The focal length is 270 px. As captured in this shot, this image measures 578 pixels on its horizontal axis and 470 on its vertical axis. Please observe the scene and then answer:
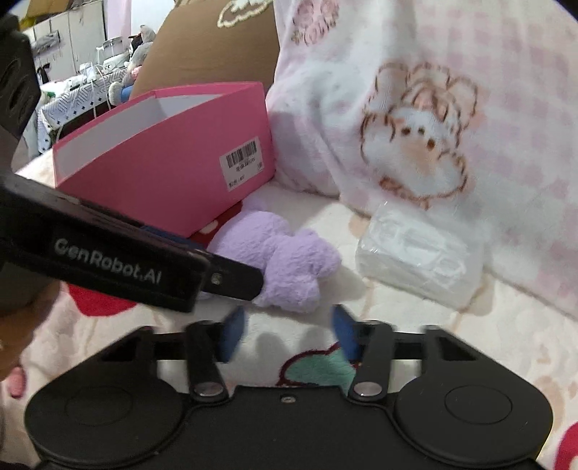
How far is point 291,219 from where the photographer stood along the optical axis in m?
0.242

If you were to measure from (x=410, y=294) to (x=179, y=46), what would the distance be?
641 millimetres

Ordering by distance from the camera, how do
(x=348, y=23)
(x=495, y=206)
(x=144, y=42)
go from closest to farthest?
(x=495, y=206), (x=348, y=23), (x=144, y=42)

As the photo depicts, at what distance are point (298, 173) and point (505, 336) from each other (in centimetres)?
23.1

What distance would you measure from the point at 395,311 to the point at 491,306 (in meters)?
0.078

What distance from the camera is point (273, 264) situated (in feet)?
0.470

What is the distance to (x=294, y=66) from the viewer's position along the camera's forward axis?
25.1 centimetres

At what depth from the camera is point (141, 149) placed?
0.165 metres

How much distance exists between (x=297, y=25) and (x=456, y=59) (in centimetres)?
18.7

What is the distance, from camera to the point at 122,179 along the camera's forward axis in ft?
0.540

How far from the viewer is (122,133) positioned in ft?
1.157

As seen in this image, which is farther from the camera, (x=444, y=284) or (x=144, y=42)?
(x=144, y=42)

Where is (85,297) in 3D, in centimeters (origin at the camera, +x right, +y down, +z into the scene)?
(-18.6, 4.2, 19.4)

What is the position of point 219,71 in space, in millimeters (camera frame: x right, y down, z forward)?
(-119, -312, 381)

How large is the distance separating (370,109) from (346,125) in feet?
0.083

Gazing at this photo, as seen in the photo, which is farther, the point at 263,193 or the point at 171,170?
the point at 263,193

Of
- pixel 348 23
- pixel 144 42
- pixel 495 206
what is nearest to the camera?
pixel 495 206

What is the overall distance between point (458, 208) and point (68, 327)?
336 mm

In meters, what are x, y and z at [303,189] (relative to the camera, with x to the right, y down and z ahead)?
(0.016, -0.063, 0.271)

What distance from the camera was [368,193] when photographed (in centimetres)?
22.0

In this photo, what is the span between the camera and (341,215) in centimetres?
23.7

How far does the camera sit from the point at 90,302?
19.1cm

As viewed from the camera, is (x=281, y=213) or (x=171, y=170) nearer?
(x=171, y=170)
